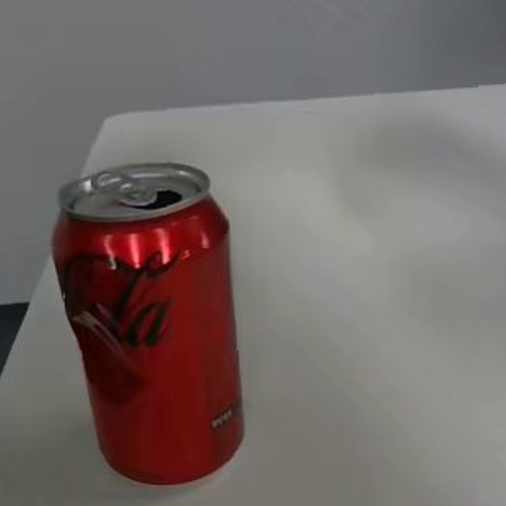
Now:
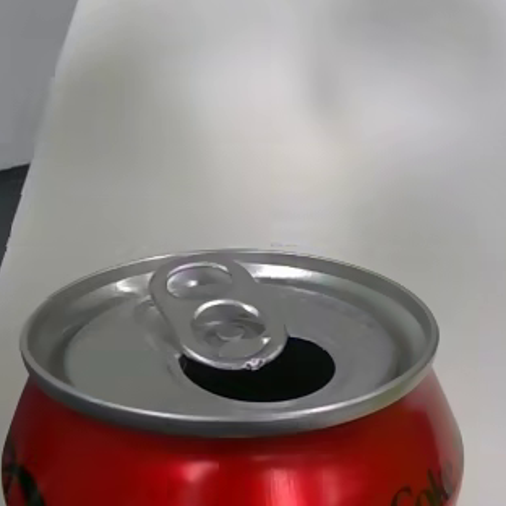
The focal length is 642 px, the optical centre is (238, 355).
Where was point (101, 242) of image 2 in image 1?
hidden
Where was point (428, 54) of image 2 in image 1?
[447, 178]
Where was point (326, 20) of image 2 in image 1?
[345, 150]
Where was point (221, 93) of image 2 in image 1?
[255, 188]
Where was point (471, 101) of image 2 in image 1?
[497, 210]
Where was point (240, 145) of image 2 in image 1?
[281, 225]
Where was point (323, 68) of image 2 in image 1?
[350, 180]
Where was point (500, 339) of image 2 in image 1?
out of view
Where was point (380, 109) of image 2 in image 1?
[412, 210]
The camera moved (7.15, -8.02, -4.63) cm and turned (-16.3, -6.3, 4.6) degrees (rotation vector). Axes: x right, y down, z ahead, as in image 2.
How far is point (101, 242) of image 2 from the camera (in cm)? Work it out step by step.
Match in image 1: hidden, so can't triangulate
Depth by eye ≈ 44.2 cm
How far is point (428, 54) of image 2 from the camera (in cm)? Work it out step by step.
Match in image 1: (447, 178)
Lens distortion: small
With the camera's turn undone = (447, 178) rotated by (16.3, 6.3, -4.6) degrees = (539, -80)
Parallax in y = -80 - 54 = -134 px
Pixels from centre = -80 - 355 = -435 px
Depth = (focal length · move down - pixels from centre · move ahead) / parallax = (642 · (-8.02) - (-435) · (-4.63)) / (-134) = (-5148.84 - 2014.05) / (-134) = -7162.89 / (-134) = 53.5 cm
